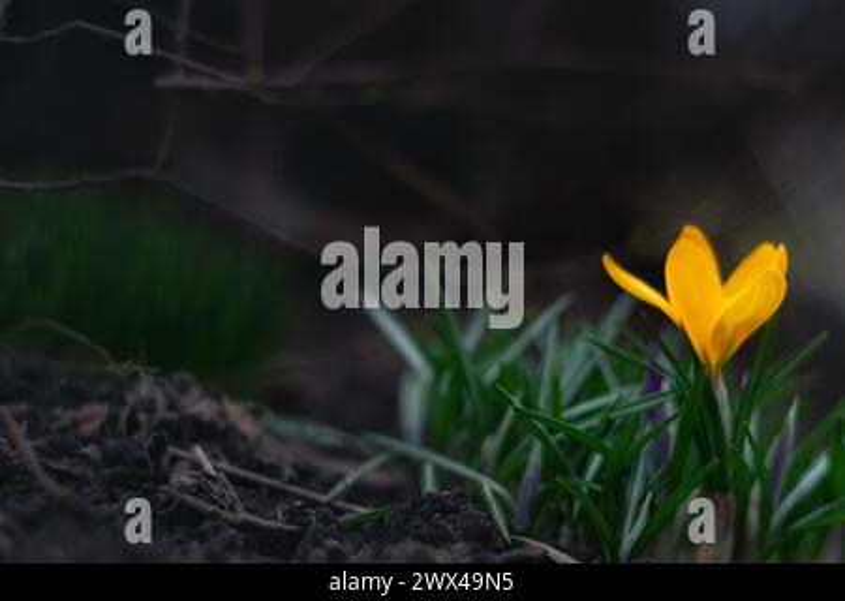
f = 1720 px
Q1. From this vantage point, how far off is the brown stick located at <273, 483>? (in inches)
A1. Maybe 20.4 in.

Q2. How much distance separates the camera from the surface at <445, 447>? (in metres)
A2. 0.588 m.

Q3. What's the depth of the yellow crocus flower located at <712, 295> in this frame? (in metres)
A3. Roughly 0.472 m.

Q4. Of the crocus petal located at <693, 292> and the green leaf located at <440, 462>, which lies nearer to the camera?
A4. It's the crocus petal.

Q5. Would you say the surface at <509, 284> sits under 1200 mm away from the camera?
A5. yes

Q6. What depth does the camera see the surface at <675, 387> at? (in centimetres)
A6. Roughly 50.0 cm from the viewpoint.

